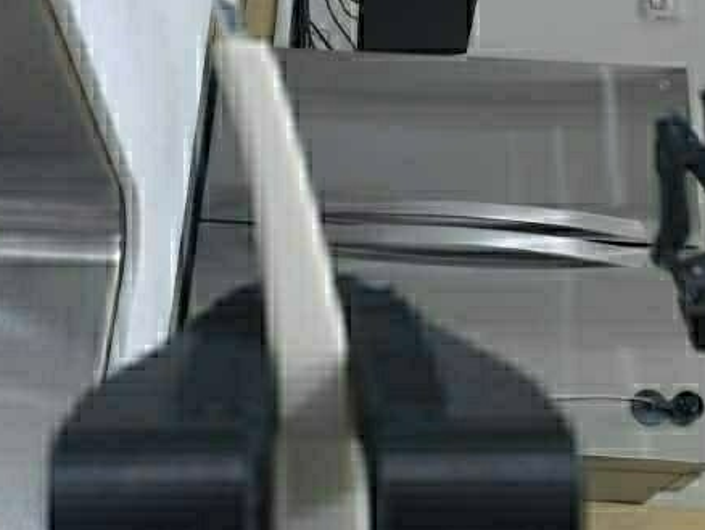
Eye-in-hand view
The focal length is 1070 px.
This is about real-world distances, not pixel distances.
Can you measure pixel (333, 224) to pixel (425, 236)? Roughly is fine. Looks like 18 centimeters.
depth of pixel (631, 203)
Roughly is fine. 221 centimeters.
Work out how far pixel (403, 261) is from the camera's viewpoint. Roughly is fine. I'd estimate 217 centimeters.
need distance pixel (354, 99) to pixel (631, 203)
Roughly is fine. 62 centimeters
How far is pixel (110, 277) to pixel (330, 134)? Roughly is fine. Roughly 164 centimeters in a straight line.
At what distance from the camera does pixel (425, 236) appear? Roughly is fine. The camera is 212 centimeters from pixel (425, 236).
